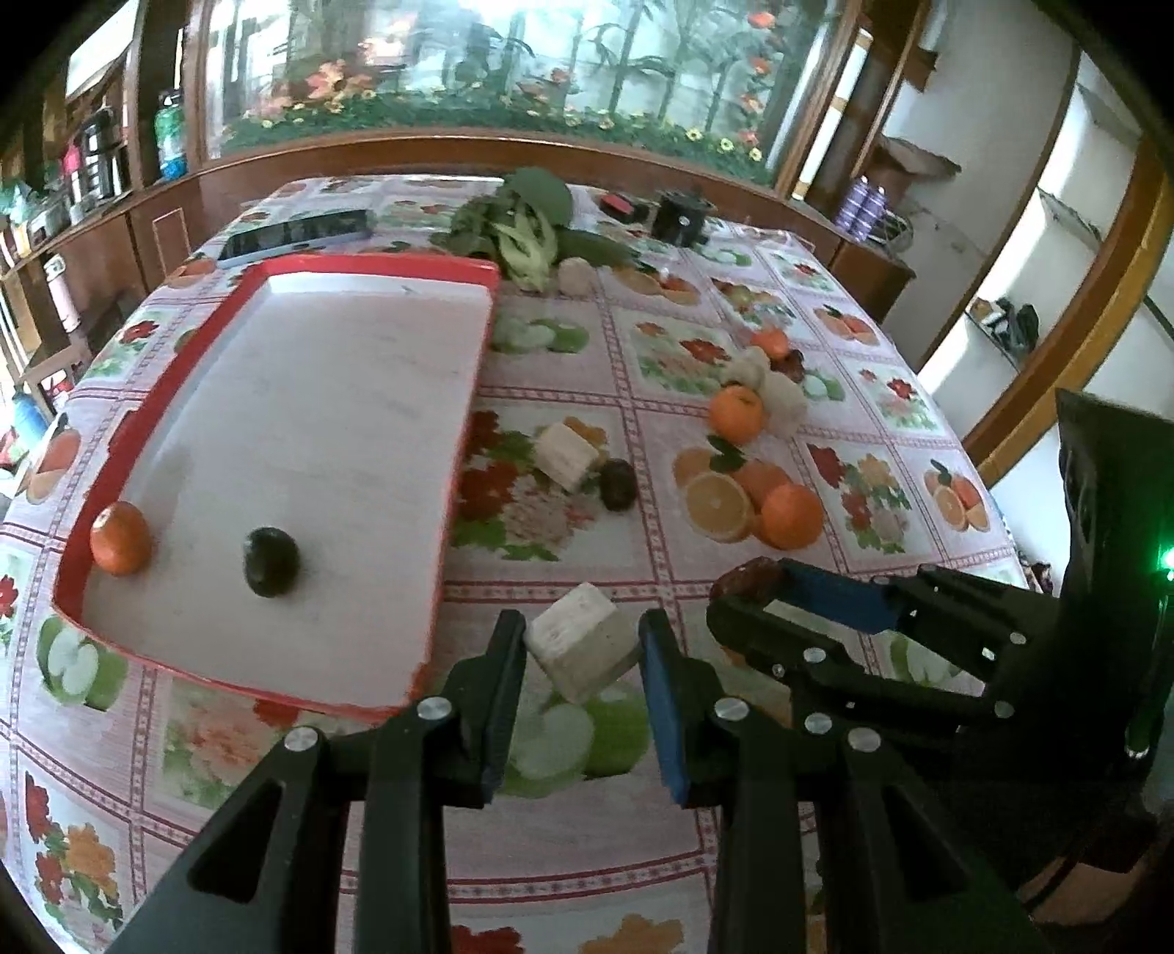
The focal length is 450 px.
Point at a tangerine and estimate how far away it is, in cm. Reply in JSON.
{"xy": [735, 409], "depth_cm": 25.5}
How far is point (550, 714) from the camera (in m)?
0.162
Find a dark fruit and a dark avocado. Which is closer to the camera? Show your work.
Dark fruit: pixel (617, 478), depth ≈ 21.9 cm
Dark avocado: pixel (271, 551), depth ≈ 14.8 cm
Comparison: 14.8 < 21.9
Closer: dark avocado
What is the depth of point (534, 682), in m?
0.168
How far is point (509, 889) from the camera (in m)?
0.116
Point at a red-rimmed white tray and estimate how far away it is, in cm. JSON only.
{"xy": [312, 412], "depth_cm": 21.6}
